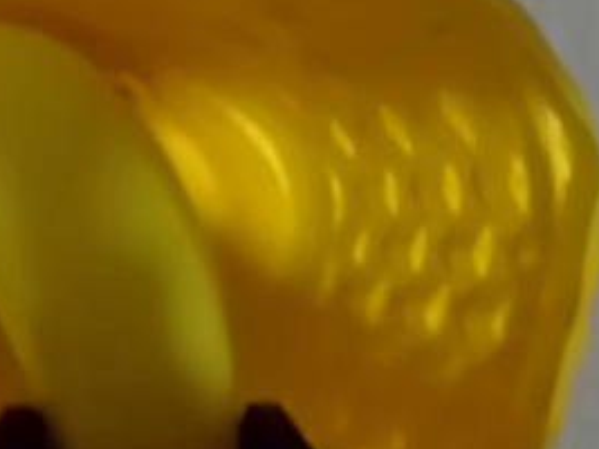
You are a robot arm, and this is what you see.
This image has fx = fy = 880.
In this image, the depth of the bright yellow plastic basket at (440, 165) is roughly 19.7 cm.
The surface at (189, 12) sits 19.3 cm from the camera.
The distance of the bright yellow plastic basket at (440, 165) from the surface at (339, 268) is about 4.1 cm.
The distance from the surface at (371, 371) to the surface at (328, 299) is 2.2 cm.
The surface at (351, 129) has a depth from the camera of 20.8 cm.
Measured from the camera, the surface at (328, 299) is 22.3 cm away.
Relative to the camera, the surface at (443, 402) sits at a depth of 20.2 cm.
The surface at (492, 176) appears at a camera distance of 19.0 cm.
